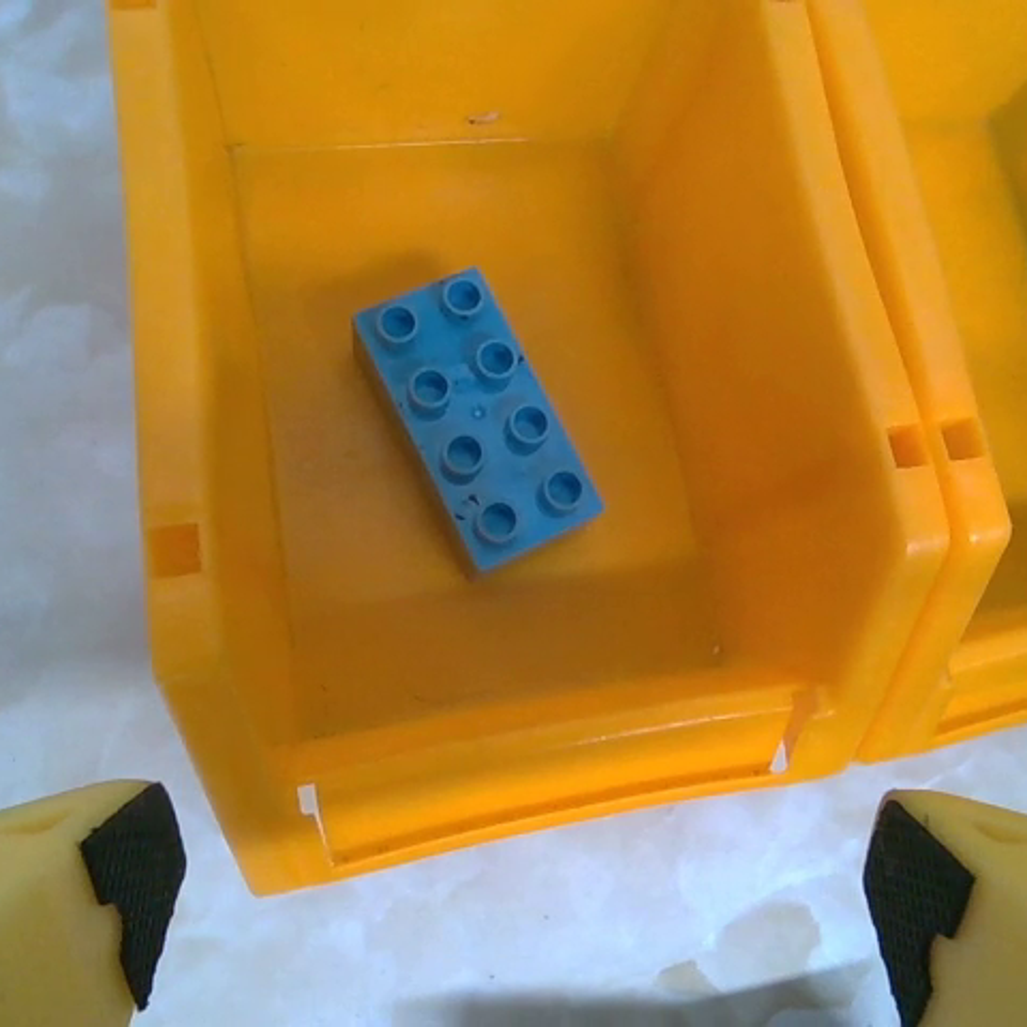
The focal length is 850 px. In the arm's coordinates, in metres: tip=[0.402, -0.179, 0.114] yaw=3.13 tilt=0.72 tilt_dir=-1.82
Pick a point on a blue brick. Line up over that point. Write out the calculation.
Blue brick: at (478, 420)
Where the gripper would land: (453, 791)
Gap right in the picture: about 0.006 m
Gap up in the picture: about 0.077 m
Picture right, in the arm's axes = (cos(yaw), sin(yaw)) = (cos(3.13), sin(3.13)) = (-1.000, 0.012)
Picture up, in the arm's axes = (-sin(yaw), cos(yaw)) = (-0.012, -1.000)
Move = gap right * picture right + gap up * picture up = 0.006 * (-1.000, 0.012) + 0.077 * (-0.012, -1.000) = (-0.007, -0.077) m
Goal = tip + move = (0.402, -0.179) + (-0.007, -0.077) = (0.395, -0.256) m
Distance to move = sqrt((-0.007)^2 + (-0.077)^2) = 0.077 m
Lined up to begin with (within 0.02 m)? 0.077 >= 0.02, so no
